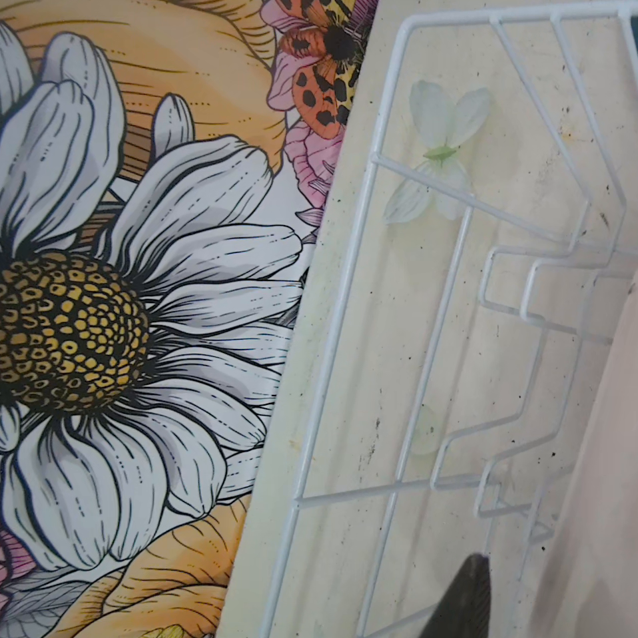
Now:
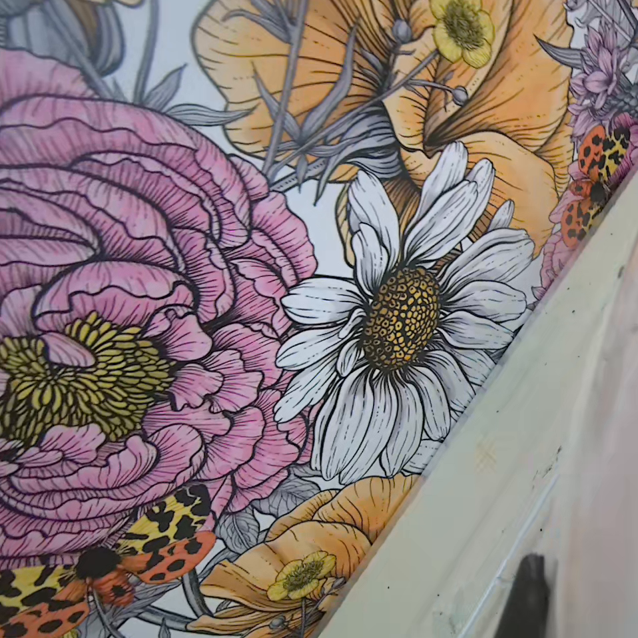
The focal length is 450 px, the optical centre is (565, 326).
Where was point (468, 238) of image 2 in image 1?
[121, 178]
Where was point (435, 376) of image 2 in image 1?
[196, 381]
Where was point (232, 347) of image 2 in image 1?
out of view
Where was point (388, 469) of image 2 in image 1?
[194, 510]
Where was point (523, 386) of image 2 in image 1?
[320, 353]
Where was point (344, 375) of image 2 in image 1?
[11, 448]
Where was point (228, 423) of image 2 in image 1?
out of view
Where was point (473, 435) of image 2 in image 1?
[283, 432]
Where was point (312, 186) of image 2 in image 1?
out of view
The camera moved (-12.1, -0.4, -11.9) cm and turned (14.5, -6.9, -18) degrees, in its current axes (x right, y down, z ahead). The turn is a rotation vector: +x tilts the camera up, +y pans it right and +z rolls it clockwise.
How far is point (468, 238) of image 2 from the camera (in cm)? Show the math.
Same point in image 1: (121, 178)
Lens distortion: small, but non-square pixels can throw off triangulation
Depth by eye ≈ 46.4 cm
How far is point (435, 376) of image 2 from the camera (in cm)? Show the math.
Same point in image 1: (196, 381)
Lens distortion: small
Corrected for the turn = (196, 381) rotated by (-14.5, 6.9, 18) degrees = (253, 385)
Shift in x = 253 − 435 = -182 px
Pixels from centre = 253 − 565 = -312 px
Depth = (focal length × move right − pixels from centre × move ahead) ÷ shift = (450 × (-12.1) − (-312) × (-11.9)) ÷ (-182) = (-5445 − 3712.8) ÷ (-182) = -9157.8 ÷ (-182) = 50.3 cm
